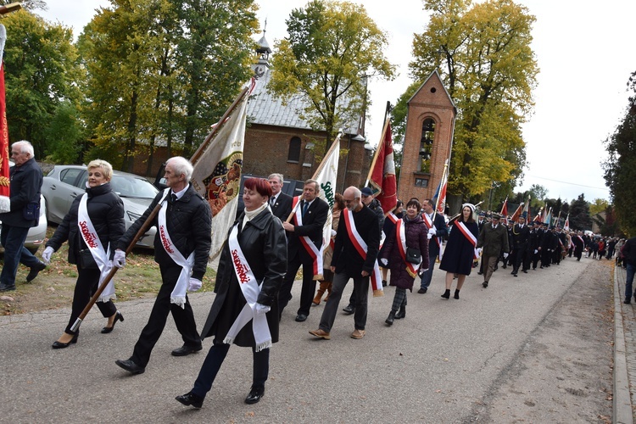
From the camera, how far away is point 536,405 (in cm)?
575

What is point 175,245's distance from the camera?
16.9ft

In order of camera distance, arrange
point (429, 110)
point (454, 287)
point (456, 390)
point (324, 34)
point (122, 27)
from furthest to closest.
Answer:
point (429, 110)
point (324, 34)
point (122, 27)
point (454, 287)
point (456, 390)

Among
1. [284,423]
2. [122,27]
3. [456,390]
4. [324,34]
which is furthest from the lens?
[324,34]

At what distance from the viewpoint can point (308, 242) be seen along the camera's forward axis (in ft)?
26.3

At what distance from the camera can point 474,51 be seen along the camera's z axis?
37312 mm

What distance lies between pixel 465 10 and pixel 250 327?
38.1 metres

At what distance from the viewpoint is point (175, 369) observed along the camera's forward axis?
17.8 feet

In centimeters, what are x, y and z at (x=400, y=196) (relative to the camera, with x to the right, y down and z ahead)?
(615, -117, 4334)

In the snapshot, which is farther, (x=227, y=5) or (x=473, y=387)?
(x=227, y=5)

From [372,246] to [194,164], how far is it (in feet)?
7.95

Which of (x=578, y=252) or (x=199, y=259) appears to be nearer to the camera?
(x=199, y=259)

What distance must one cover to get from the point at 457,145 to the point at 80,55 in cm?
2858

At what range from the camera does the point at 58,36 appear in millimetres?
40219

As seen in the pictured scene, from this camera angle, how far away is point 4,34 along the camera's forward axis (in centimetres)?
462

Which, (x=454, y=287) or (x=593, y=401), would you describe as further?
(x=454, y=287)

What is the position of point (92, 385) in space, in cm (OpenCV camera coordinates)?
(-185, 142, 476)

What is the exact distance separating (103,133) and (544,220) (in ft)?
82.0

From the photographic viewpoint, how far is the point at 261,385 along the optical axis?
485cm

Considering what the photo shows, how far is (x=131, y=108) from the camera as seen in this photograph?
2972 centimetres

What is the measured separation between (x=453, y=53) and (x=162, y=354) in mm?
36568

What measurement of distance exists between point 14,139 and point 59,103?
14.6 ft

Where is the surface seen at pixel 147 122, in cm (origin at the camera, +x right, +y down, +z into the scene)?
(-852, -448, 2919)
